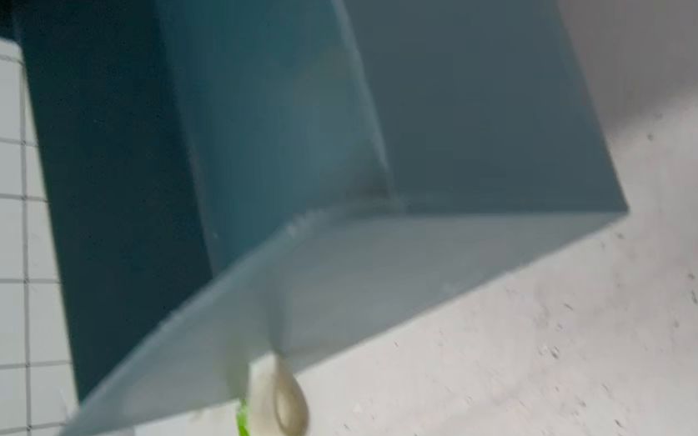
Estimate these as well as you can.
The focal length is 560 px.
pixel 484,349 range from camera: 21.6 centimeters
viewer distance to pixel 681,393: 14.7 centimeters
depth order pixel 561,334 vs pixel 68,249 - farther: pixel 68,249
